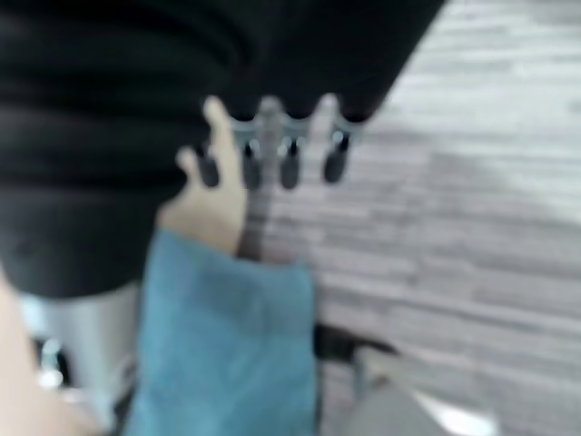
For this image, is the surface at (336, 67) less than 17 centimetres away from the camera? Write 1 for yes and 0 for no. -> 1
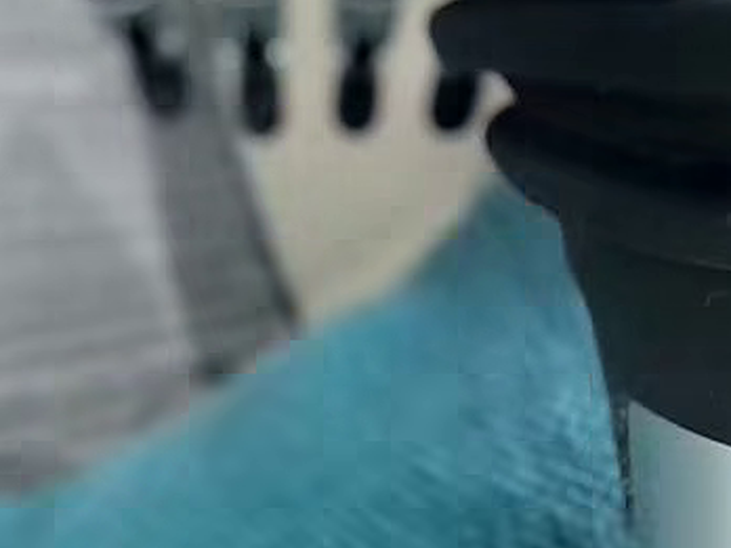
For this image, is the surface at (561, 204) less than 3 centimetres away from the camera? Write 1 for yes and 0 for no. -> 0
